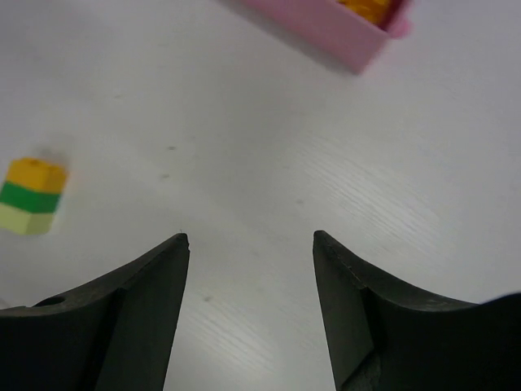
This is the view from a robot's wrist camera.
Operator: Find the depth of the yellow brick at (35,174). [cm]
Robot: That's 26.8 centimetres.
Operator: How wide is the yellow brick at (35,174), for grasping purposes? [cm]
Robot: I'd say 2.7 centimetres.
